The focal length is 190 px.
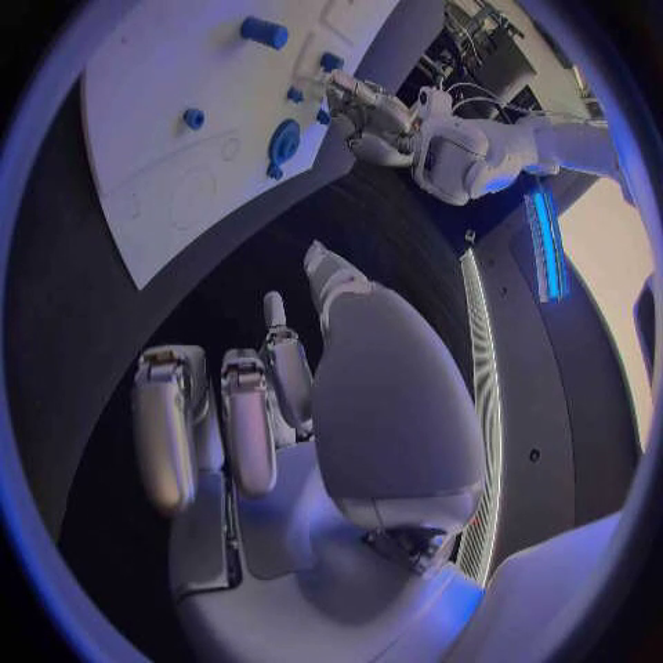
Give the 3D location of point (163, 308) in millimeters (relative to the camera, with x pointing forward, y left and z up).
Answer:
(220, 246, 27)

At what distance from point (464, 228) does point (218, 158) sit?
3.034 meters

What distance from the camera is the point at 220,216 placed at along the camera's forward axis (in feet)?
0.728

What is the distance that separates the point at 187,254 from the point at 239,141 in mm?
141

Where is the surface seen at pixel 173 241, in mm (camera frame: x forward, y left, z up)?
(167, 180, 85)

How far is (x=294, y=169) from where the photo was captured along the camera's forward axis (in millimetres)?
321

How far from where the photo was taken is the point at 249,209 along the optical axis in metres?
0.291

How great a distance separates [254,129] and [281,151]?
0.063m

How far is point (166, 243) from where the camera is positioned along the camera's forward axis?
0.158 meters

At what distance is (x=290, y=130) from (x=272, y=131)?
0.027 m

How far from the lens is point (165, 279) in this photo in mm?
193

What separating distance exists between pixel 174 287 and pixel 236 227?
0.138 meters

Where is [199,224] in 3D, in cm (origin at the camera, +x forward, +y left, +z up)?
(19.4, 16.3, 11.0)

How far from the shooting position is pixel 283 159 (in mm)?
236

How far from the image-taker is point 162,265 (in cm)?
17.0

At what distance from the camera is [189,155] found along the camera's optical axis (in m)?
0.118

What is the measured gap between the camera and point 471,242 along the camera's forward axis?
2151 mm
